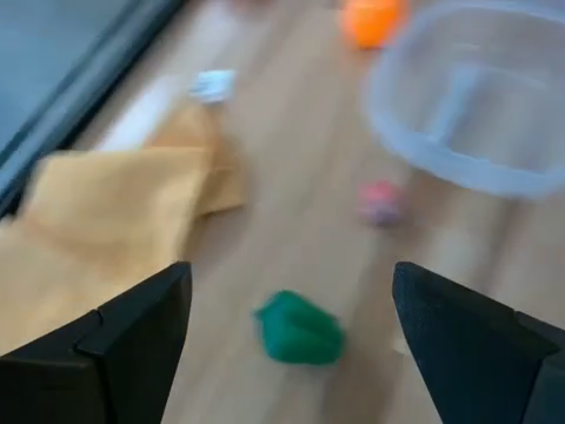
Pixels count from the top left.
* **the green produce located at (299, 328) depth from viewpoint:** 0.240 m
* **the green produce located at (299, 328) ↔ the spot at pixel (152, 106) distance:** 0.280 m
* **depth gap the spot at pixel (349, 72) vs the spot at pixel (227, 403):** 0.102 m
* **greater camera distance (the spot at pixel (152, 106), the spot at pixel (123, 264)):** the spot at pixel (152, 106)
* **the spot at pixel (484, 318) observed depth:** 0.073 m
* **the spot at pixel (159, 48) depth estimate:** 0.428 m
